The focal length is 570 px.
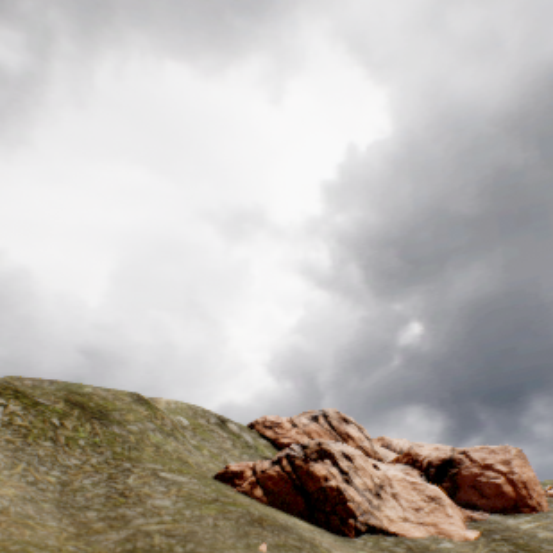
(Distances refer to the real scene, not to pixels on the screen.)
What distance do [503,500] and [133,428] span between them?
3017 centimetres

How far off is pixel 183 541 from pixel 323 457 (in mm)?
14929

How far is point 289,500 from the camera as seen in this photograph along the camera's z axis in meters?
36.5

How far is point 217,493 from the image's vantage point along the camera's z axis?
1431 inches

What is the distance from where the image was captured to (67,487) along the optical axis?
1365 inches

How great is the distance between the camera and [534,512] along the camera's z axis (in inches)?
1512

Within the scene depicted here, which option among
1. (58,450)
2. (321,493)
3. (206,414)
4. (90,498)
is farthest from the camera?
(206,414)

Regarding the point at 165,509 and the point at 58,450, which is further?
the point at 58,450

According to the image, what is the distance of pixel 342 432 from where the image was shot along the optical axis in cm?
6339

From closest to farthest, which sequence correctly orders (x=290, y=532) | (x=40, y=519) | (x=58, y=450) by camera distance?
1. (x=40, y=519)
2. (x=290, y=532)
3. (x=58, y=450)

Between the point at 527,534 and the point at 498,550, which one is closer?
the point at 498,550

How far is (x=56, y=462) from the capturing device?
125 ft

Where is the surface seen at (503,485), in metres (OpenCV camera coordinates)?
(17.35, 16.07, 40.33)

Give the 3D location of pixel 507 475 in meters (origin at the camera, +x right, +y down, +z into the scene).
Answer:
(17.87, 15.47, 41.04)

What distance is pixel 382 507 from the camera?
3691 centimetres

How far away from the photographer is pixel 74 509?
31.5 metres

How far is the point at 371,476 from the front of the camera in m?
39.7

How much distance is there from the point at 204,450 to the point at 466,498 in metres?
23.3

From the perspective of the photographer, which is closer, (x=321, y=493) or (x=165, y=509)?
(x=165, y=509)

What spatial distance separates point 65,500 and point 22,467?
200 inches

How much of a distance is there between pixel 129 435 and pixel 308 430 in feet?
76.9

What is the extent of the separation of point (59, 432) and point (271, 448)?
892 inches

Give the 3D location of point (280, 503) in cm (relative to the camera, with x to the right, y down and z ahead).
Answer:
(23, 1551, 3638)
